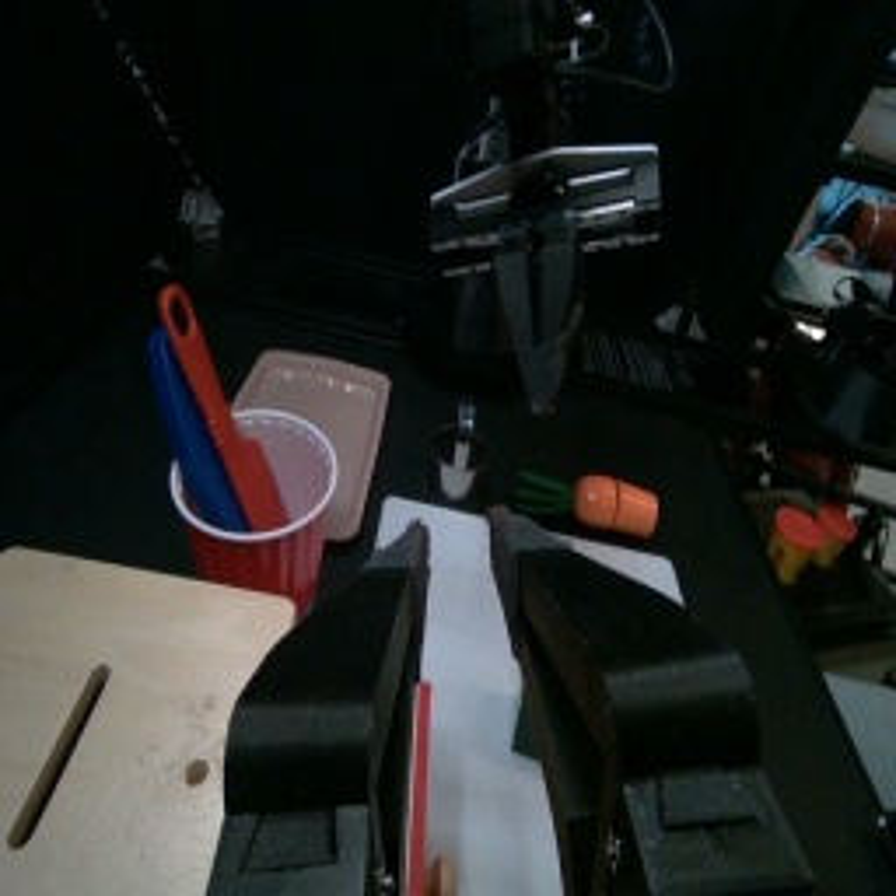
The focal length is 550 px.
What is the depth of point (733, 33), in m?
0.62
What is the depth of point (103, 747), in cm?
20.0
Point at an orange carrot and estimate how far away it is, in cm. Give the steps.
Pixel: (614, 502)
Edge pixels: (524, 485), (654, 513)
Size in the image = sqrt((654 - 524)**2 + (513 - 485)**2) = 133 px
Real size ~ 11.3 cm
Depth = focal length * real size / size in the image = 550 * 11.3 / 133 = 46.7 cm
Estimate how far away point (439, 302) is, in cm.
62.1
